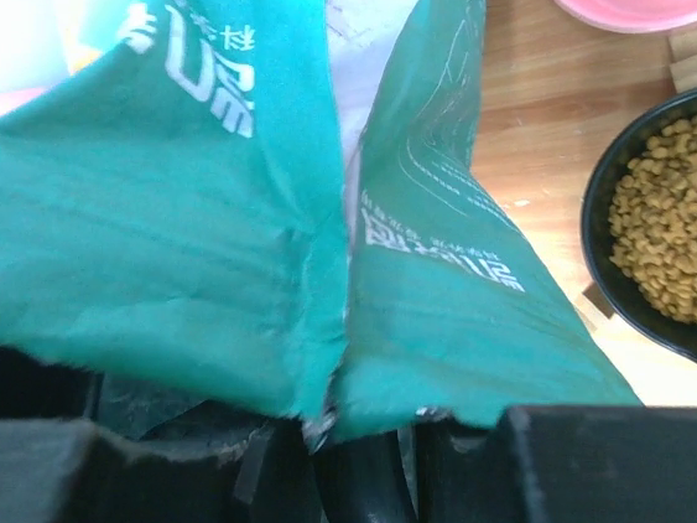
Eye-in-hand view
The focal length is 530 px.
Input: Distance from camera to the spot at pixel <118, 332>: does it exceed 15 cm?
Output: No.
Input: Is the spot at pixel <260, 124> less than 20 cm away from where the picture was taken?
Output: Yes.
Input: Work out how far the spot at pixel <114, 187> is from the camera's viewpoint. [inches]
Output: 3.0 in.
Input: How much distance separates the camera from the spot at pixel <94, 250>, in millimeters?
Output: 70 mm.
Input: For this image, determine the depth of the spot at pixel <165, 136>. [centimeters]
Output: 8.6 cm.
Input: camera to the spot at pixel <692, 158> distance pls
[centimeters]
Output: 23.1 cm.
